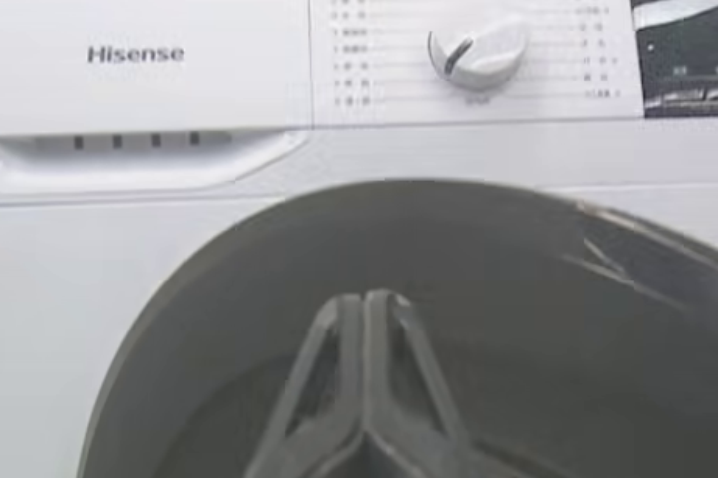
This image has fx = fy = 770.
If I'm looking through this camera, how far away is the white knob?
A) 23.2 centimetres
B) 42.7 centimetres
C) 12.7 centimetres
D) 78.4 centimetres
Answer: B
The white knob: how wide?
A) 3.3 centimetres
B) 2.0 centimetres
C) 5.4 centimetres
Answer: C
